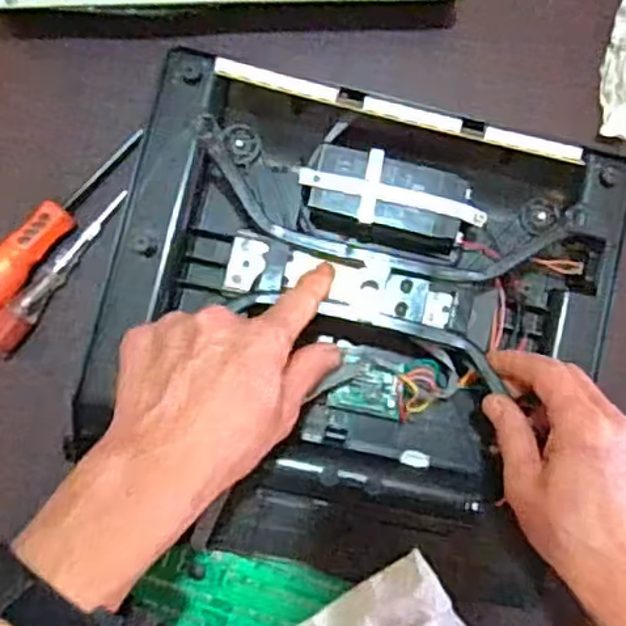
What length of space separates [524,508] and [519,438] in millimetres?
44

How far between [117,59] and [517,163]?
30.9 cm

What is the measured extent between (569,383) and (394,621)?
0.221 m

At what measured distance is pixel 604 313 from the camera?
0.514 metres

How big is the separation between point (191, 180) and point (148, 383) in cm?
18.7

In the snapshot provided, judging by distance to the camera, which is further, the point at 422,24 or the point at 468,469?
the point at 422,24

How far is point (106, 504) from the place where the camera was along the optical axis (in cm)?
37.7

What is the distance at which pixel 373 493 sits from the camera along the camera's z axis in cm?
50.4

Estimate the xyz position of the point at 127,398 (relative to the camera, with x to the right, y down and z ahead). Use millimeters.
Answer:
(-90, 43, 410)

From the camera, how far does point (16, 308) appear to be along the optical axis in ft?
1.855

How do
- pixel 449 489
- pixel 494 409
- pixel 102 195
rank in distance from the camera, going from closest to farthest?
pixel 494 409 < pixel 449 489 < pixel 102 195

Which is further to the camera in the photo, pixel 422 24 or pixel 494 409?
pixel 422 24

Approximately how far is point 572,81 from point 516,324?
0.205 m

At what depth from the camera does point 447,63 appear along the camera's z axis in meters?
0.588

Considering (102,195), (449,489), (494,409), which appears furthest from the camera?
(102,195)

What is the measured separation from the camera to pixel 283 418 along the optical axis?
0.433 meters

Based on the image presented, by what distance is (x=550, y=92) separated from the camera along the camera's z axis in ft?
1.911

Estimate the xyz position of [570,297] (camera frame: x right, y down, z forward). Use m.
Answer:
(0.182, -0.011, 0.525)

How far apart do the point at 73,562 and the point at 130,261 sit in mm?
227

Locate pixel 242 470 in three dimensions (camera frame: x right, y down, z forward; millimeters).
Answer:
(-33, 80, 408)

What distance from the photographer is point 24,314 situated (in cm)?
56.7

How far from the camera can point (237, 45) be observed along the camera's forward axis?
0.599m
